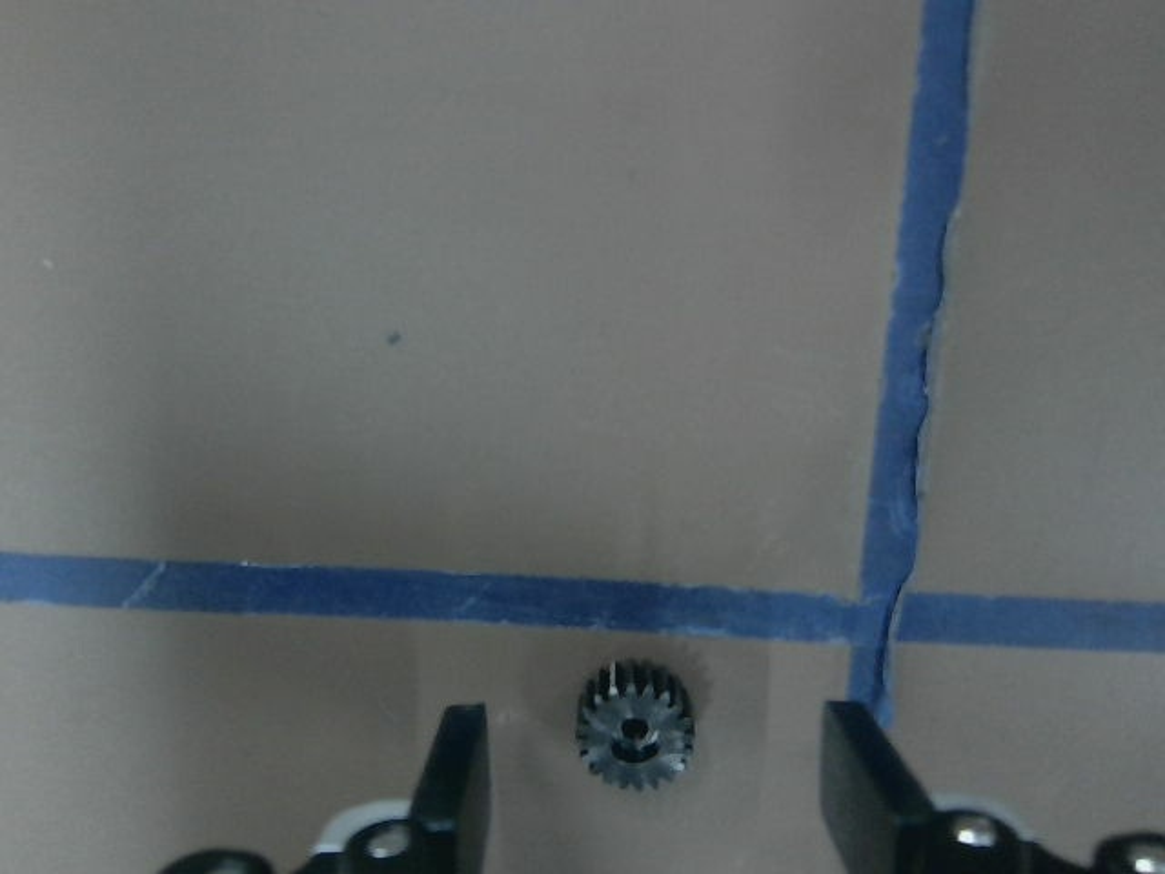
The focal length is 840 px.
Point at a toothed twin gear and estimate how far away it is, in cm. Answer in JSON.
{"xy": [638, 729], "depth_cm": 15.9}
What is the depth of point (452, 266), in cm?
15.0
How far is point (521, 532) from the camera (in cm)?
15.9
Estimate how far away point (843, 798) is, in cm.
13.9
